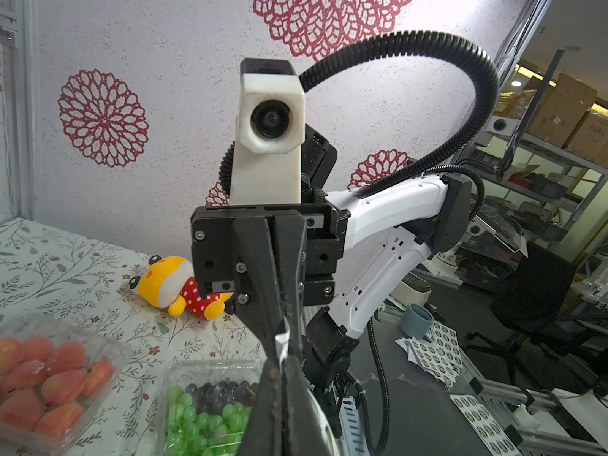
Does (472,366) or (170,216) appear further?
(472,366)

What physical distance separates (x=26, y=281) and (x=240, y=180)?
23.24 inches

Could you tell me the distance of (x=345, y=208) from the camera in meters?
0.290

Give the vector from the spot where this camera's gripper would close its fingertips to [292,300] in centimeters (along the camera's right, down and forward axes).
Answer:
(0.0, -1.8, 2.4)

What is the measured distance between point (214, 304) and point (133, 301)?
167 millimetres

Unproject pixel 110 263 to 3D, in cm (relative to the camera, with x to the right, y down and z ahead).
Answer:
(-46.1, 7.8, 57.7)

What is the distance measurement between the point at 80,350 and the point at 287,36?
644 mm

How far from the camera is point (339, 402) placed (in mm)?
471

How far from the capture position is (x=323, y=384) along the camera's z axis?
457 millimetres

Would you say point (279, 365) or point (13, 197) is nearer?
point (279, 365)

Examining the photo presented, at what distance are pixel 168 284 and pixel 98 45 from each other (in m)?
0.507

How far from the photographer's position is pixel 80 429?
11.57 inches

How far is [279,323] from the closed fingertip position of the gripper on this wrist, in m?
0.019

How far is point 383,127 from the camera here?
2.089 ft

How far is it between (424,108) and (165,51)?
60.3cm

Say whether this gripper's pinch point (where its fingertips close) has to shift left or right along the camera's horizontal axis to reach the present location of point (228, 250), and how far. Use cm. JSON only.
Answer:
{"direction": "left", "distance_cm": 4.4}

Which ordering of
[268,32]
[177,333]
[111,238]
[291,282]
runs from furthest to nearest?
[111,238] > [268,32] > [177,333] > [291,282]

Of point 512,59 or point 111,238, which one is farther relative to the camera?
point 111,238

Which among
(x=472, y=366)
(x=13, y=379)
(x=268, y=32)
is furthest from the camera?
(x=472, y=366)

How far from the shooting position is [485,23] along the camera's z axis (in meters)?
0.567

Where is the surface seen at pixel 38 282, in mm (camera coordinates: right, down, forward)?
(-519, 100, 464)

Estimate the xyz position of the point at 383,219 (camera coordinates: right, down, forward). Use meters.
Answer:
(0.098, -0.010, 0.326)

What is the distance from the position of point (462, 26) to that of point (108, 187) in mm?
899

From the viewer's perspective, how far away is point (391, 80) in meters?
0.599

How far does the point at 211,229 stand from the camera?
0.158 metres

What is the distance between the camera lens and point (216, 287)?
17.4 centimetres

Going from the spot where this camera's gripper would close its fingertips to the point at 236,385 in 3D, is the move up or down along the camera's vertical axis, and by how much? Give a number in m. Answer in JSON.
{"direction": "down", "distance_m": 0.185}
